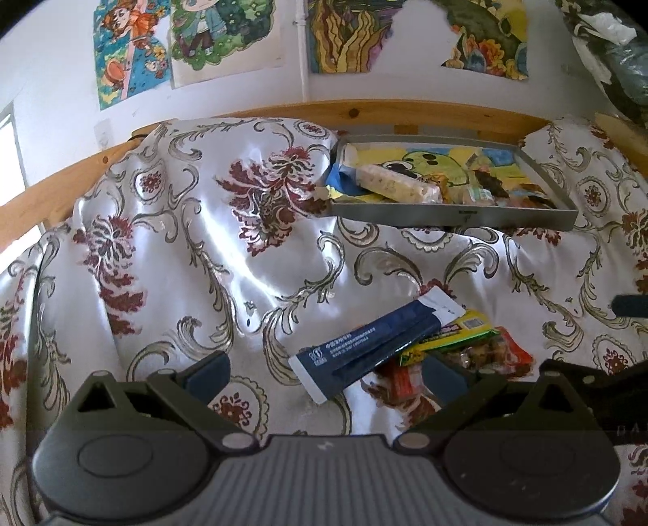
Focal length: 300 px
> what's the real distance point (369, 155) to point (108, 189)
17.1 in.
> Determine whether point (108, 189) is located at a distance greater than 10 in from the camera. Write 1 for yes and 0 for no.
1
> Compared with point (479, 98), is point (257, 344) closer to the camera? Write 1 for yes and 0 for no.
1
